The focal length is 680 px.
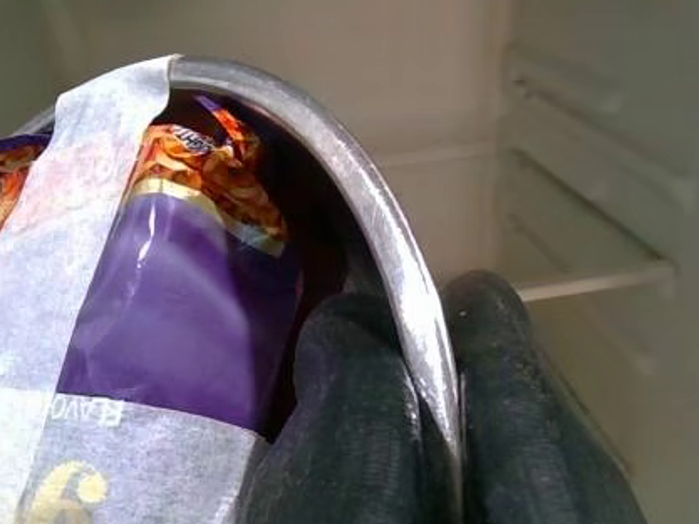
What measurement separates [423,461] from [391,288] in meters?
0.025

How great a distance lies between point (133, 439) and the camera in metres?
0.093

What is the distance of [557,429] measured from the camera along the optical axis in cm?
6.3

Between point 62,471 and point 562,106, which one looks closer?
point 62,471

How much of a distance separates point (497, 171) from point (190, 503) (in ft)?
1.797

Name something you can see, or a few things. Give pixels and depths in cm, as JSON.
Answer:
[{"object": "purple snack packet", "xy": [119, 379], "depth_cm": 9.6}]

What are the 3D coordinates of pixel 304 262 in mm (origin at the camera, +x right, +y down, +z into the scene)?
(-8, 0, 119)

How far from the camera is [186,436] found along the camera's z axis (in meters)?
0.094

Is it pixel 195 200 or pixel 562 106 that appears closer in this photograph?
pixel 195 200

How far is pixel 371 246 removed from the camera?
90 mm

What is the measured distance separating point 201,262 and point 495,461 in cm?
6.1

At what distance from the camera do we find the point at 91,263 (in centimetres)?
10.5

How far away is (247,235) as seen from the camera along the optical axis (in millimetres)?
114

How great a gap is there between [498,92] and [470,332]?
1.728 feet

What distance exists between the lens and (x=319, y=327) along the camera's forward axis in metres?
0.095

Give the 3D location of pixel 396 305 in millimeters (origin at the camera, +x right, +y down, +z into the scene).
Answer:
(6, 5, 82)

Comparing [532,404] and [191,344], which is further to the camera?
[191,344]

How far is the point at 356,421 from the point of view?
67 mm
